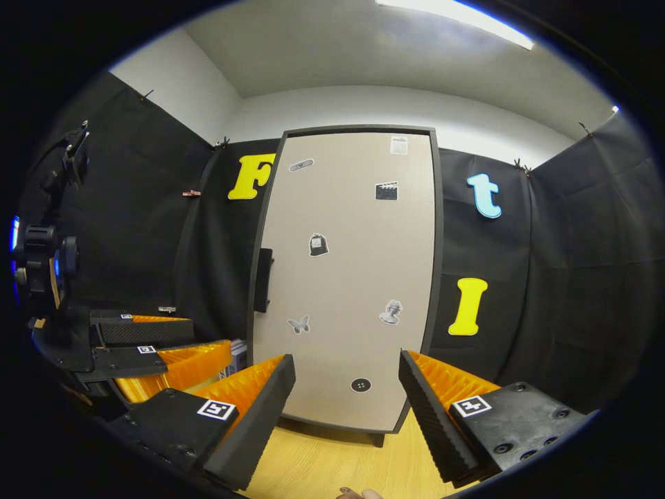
How far off is the surface at [364, 120] from the surface at [455, 360]? In metres, please. Roughly is fine. Format: JSON -> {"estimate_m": 1.60}
Relative to the surface at [323, 365], how far back does the surface at [240, 215] sit? In metres, please. Roughly is fine. Format: JSON -> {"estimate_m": 0.62}
So how far away from us is the surface at [485, 270] in this picture? In metres, please. Roughly is fine. Format: JSON -> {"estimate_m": 0.82}
Work out which of the surface at [455, 360] and the surface at [364, 120] is closer to the camera. Format: JSON -> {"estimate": "surface at [455, 360]"}
Which one is less deep in the scene, the surface at [212, 114] or the surface at [440, 329]? Format: JSON -> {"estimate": "surface at [440, 329]"}
